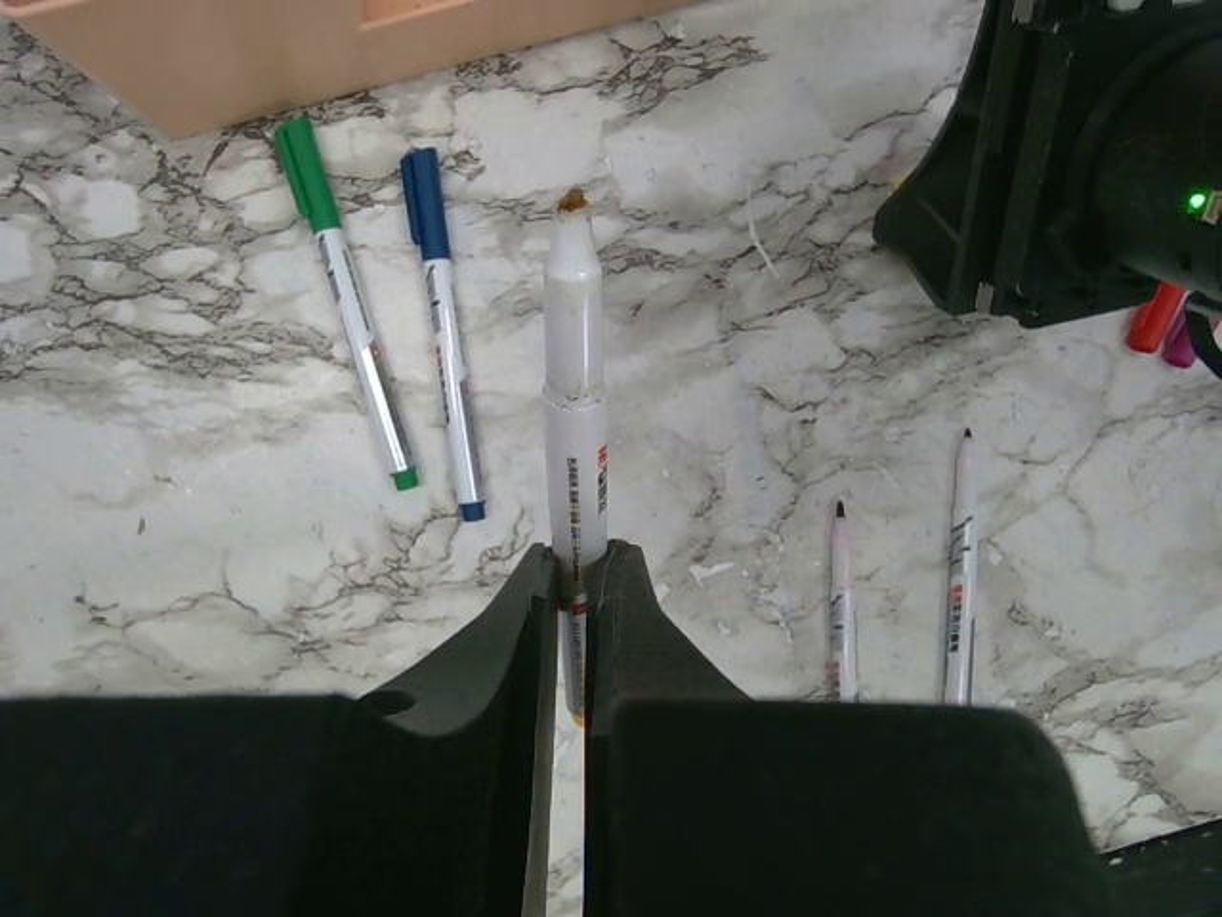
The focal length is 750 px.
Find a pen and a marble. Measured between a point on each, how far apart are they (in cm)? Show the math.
Pen: pixel (294, 138), depth ≈ 26.7 cm
Marble: pixel (210, 533), depth ≈ 28.4 cm
Offset across the image ≈ 14.9 cm
Depth offset = 28.4 − 26.7 = 1.7 cm
Distance = √(offset across the image² + depth offset²) = √(14.9² + 1.7²) = 15.0 cm
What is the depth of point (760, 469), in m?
0.311
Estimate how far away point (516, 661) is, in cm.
8.9
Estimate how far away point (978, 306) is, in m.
0.237
